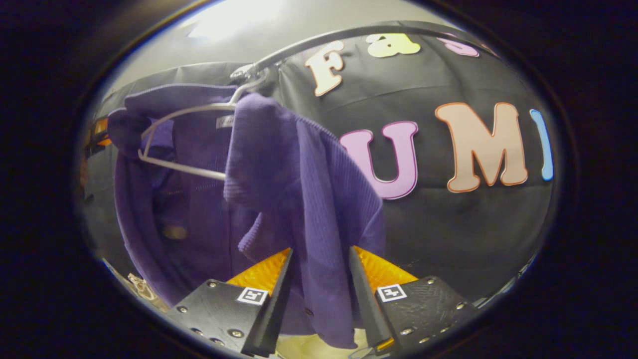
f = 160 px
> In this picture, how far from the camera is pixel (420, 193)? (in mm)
434 millimetres
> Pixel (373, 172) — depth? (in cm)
54.1 centimetres
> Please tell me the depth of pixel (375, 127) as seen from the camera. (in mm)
503 millimetres
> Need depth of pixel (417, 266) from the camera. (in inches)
17.4 inches
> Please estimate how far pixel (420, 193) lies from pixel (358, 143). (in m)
0.301 metres
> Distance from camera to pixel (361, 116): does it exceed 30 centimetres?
yes
